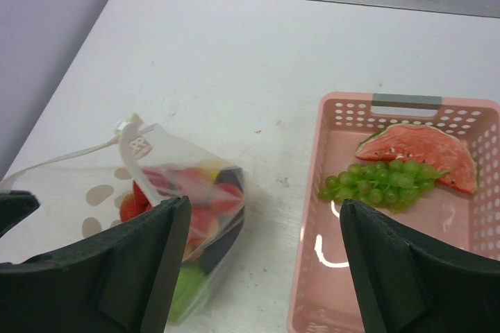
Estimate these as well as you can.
The correct sideways move for the gripper to line up with the watermelon slice is to the right.
With respect to the fingertips, the pink basket located at (463, 218) shows up on the right side of the frame.
The vertical direction in the picture that takes the watermelon slice to the pink basket located at (463, 218) is down.
